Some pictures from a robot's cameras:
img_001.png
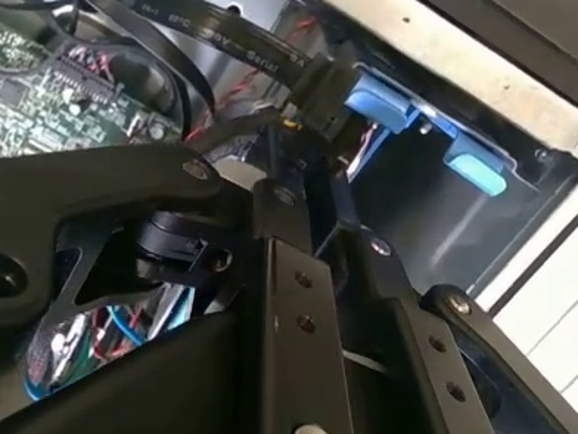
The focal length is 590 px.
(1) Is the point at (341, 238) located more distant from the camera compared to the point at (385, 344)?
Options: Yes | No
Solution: Yes
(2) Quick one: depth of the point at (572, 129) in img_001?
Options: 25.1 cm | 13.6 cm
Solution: 13.6 cm
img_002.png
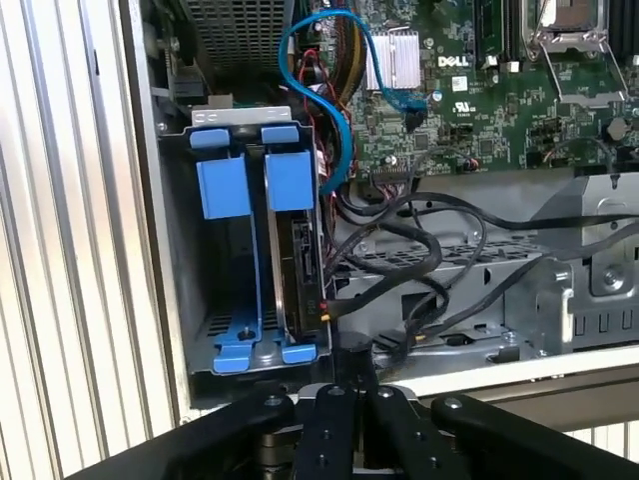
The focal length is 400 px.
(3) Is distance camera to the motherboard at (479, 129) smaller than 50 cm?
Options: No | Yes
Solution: Yes
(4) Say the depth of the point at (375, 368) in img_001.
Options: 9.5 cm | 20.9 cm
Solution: 9.5 cm
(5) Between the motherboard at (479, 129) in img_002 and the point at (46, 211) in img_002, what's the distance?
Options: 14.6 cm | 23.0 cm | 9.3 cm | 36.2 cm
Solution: 36.2 cm
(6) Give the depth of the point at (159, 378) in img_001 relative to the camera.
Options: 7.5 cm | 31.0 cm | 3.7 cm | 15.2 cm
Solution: 7.5 cm
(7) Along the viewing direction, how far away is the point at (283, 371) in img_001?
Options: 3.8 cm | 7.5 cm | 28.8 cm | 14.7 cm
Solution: 7.5 cm
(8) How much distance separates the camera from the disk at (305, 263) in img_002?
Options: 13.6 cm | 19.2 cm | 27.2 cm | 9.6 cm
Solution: 19.2 cm
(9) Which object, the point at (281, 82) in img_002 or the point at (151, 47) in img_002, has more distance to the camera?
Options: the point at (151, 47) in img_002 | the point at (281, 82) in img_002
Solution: the point at (281, 82) in img_002
